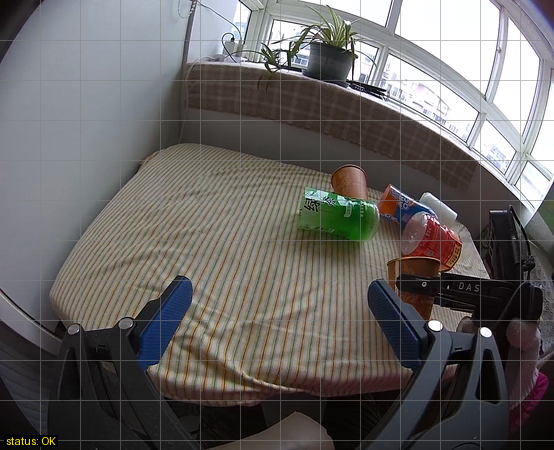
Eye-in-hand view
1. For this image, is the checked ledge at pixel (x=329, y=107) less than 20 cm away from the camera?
nope
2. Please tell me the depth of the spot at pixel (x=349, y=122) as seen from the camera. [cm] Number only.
47.8
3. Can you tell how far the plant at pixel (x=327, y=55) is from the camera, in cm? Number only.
44.5
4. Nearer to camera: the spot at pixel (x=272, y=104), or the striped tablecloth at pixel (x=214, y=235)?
striped tablecloth at pixel (x=214, y=235)
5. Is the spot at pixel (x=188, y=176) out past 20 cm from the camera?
yep
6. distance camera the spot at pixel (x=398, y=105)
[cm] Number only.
99.8
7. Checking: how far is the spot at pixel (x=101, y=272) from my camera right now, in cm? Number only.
18.9
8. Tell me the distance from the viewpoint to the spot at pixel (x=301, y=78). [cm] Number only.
42.8
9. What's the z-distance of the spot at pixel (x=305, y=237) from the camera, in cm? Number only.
31.0
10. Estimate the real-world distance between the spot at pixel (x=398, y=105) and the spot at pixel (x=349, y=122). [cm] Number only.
86.7
